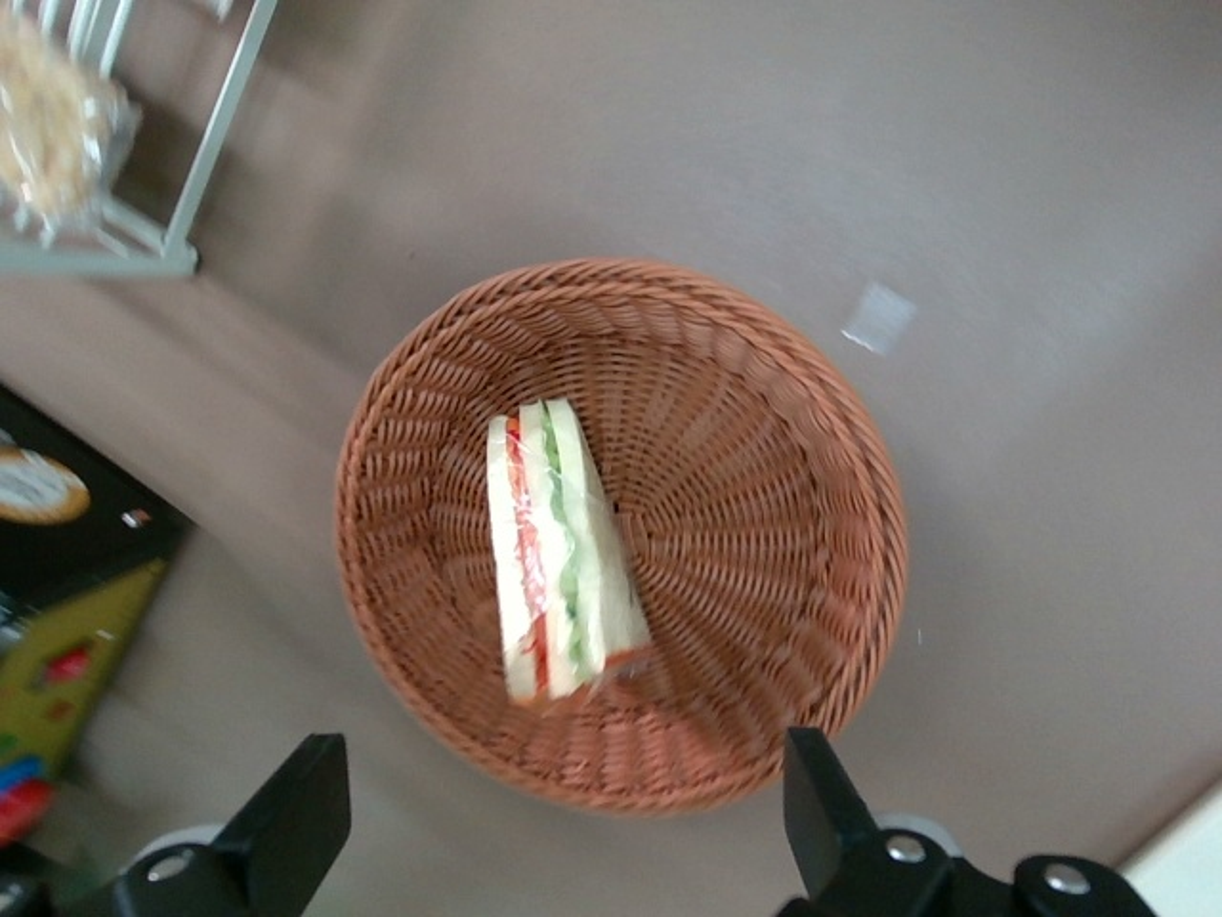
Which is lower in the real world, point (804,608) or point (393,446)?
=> point (804,608)
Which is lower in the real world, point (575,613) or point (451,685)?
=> point (451,685)
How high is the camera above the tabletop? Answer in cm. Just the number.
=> 40.5
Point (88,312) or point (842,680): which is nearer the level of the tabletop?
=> point (88,312)
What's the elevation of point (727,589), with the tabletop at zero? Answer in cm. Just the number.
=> 1.6
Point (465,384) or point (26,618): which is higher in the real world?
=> point (26,618)
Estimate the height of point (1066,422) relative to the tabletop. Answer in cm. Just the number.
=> 0.0
